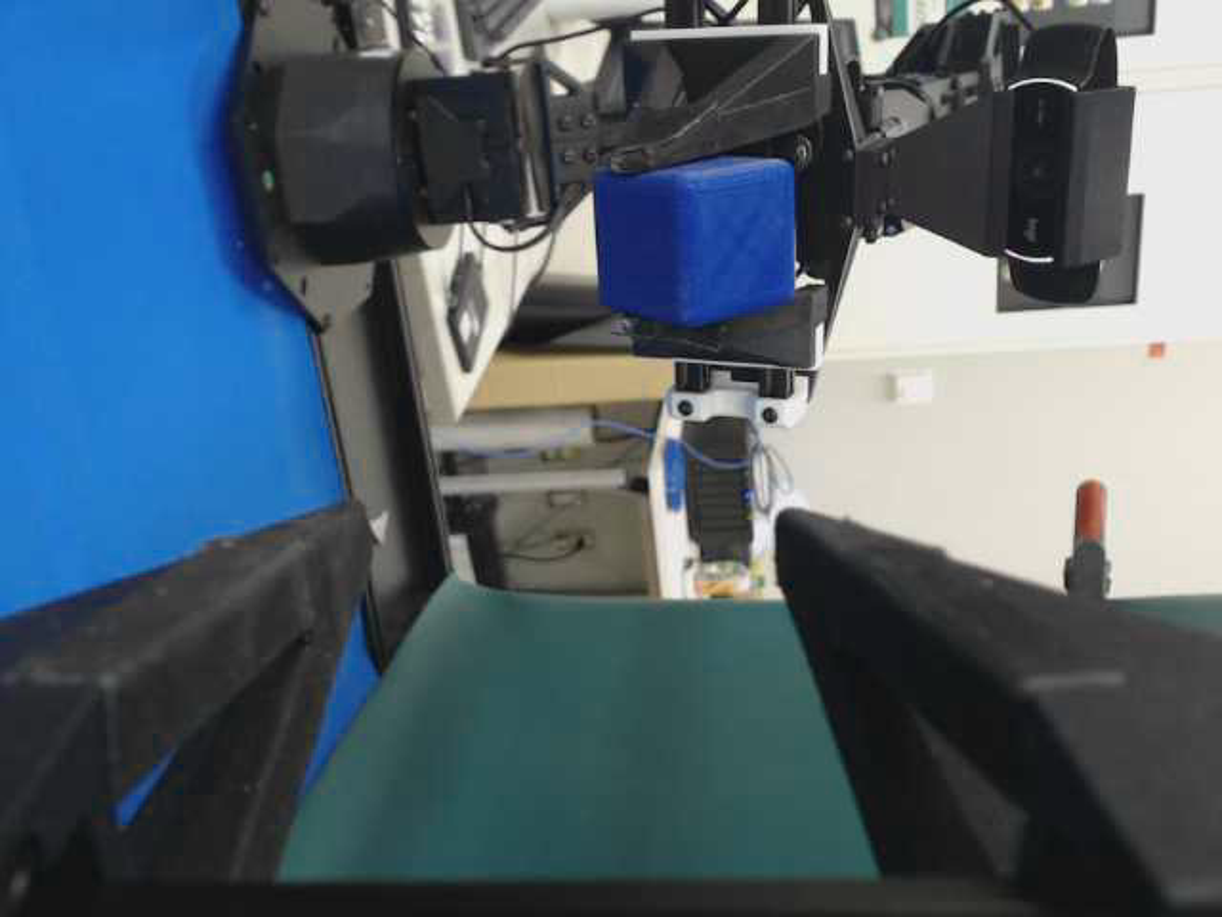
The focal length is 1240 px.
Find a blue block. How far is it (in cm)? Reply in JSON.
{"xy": [697, 234], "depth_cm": 32.0}
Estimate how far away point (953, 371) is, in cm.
297.1
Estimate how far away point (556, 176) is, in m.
0.768
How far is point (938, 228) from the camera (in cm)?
44.8
